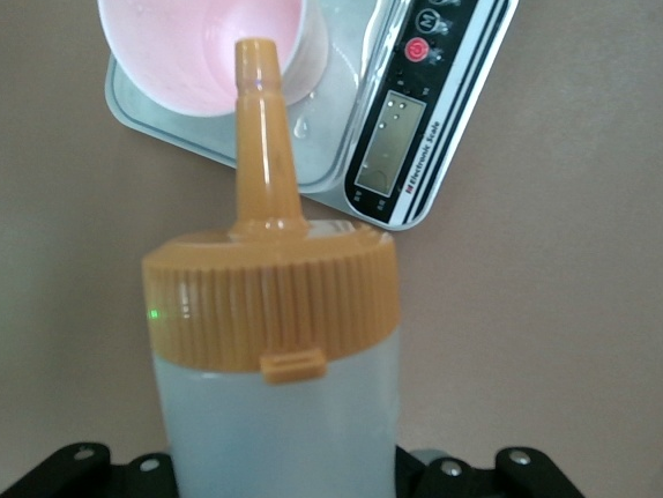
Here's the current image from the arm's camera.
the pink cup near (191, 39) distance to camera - 20 cm
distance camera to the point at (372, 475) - 10 cm
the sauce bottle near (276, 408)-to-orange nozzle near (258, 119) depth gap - 12 cm
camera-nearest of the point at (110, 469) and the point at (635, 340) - The point at (110, 469)
